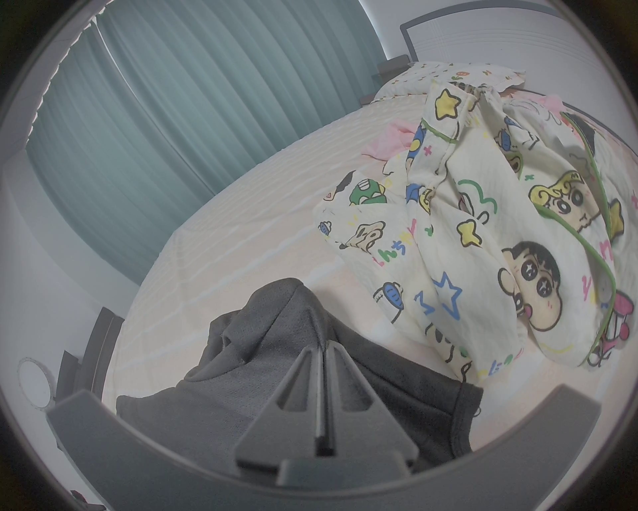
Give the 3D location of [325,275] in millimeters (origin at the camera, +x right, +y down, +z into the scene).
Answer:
(7, 19, 163)

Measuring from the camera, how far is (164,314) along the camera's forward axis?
27.6 centimetres

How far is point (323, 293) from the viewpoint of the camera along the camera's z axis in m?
0.152

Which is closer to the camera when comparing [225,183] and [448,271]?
[448,271]

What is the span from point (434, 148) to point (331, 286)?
0.140 meters

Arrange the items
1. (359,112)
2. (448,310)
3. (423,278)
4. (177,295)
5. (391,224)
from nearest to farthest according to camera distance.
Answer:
(448,310) < (423,278) < (391,224) < (177,295) < (359,112)

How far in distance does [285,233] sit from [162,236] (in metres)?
1.765

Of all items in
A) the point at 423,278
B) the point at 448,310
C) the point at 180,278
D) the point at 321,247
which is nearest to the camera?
the point at 448,310

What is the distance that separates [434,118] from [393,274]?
11.9 cm

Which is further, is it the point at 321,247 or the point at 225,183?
the point at 225,183

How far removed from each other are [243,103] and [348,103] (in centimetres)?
75.3

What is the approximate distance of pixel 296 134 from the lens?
42.61 inches

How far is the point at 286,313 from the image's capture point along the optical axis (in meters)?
0.103

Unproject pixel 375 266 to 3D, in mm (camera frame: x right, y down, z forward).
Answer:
(40, 7, 117)

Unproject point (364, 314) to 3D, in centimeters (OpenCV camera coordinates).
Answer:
(3.4, 4.4, 12.3)

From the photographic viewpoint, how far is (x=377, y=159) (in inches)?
10.42

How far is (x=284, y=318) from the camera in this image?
103 mm

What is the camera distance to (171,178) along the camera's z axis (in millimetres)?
1005

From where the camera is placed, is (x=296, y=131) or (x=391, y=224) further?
(x=296, y=131)

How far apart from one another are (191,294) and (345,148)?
460 millimetres

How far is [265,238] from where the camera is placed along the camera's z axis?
10.26 inches

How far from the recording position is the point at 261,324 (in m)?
0.104

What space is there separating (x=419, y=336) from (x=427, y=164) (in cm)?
12.5
